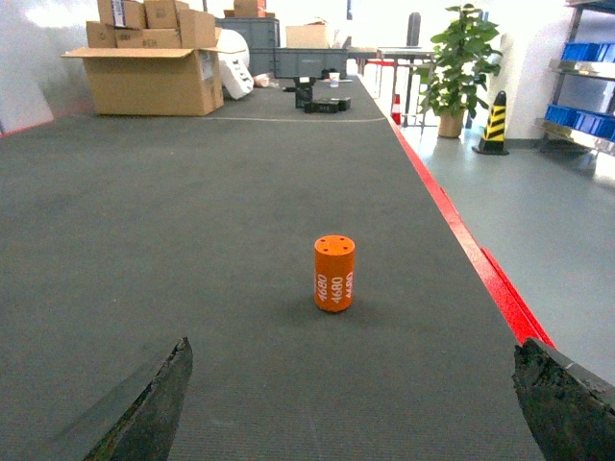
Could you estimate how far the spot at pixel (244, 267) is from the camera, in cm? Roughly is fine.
Maybe 53 centimetres.
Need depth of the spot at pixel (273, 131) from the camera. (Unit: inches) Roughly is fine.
Roughly 51 inches.
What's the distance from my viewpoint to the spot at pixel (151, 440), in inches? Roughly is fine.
Around 3 inches.
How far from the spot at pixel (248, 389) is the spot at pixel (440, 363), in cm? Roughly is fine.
Roughly 18 centimetres in a straight line.
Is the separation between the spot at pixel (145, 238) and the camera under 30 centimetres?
No
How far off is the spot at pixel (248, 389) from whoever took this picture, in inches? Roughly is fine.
Close to 14 inches.
